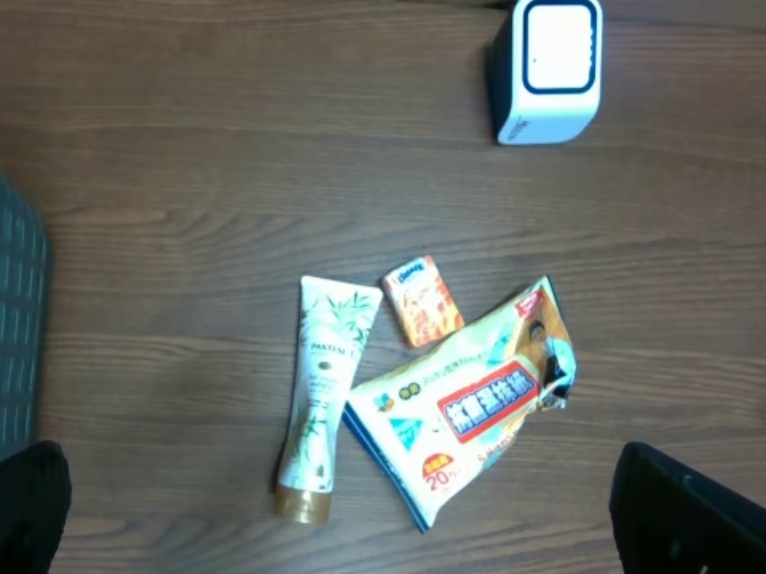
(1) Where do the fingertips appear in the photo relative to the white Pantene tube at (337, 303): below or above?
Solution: Below.
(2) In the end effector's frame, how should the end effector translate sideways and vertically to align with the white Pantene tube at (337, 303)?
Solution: Right 0.6 cm, down 15.2 cm.
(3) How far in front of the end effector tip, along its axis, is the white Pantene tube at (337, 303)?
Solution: 35.5 cm.
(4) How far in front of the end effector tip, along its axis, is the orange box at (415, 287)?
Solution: 36.4 cm.
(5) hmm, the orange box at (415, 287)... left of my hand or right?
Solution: Right.
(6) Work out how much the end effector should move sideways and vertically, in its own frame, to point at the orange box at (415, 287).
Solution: Right 7.9 cm, down 14.0 cm.
